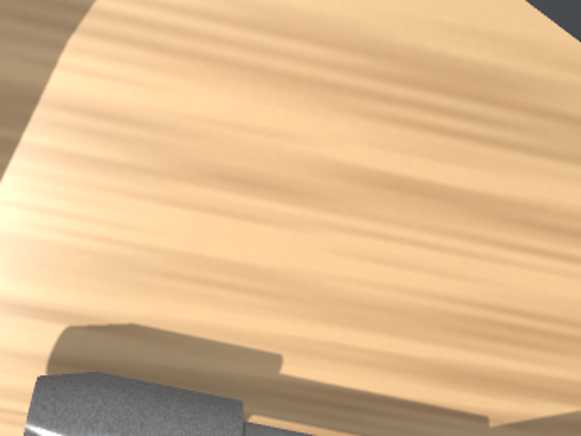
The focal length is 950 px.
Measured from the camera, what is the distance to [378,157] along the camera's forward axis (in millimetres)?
103

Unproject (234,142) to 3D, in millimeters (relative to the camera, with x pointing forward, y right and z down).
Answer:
(101, -6, -8)

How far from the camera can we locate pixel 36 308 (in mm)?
113

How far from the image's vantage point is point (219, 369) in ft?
0.390

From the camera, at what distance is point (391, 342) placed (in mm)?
117

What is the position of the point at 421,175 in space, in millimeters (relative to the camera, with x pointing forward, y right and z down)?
(104, 14, -5)

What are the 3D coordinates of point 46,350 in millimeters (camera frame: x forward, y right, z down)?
(117, -30, 17)

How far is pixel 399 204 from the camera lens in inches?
4.17

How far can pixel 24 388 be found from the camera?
120mm

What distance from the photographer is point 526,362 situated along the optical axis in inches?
4.70

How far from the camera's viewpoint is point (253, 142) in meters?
0.101

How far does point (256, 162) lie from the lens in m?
0.103
